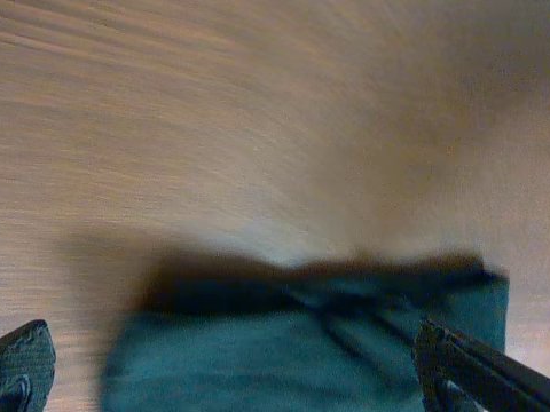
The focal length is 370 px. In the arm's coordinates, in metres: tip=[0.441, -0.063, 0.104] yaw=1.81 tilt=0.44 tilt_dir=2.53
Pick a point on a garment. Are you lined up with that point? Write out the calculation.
Garment: pixel (328, 342)
Where the gripper would land: (164, 235)
Gap right in the picture ≈ 0.093 m
Gap up in the picture ≈ -0.069 m
Picture right, in the arm's axes = (cos(yaw), sin(yaw)) = (cos(1.81), sin(1.81)) = (-0.237, 0.972)
Picture up, in the arm's axes = (-sin(yaw), cos(yaw)) = (-0.972, -0.237)
Move = gap right × picture right + gap up × picture up = 0.093 × (-0.237, 0.972) + (-0.069) × (-0.972, -0.237) = (0.045, 0.107) m
New position = tip + move = (0.441, -0.063) + (0.045, 0.107) = (0.486, 0.044) m
Length of the move = √(0.045² + 0.107²) = 0.116 m
Lined up (within 0.02 m)? 0.116 ≥ 0.02, so no
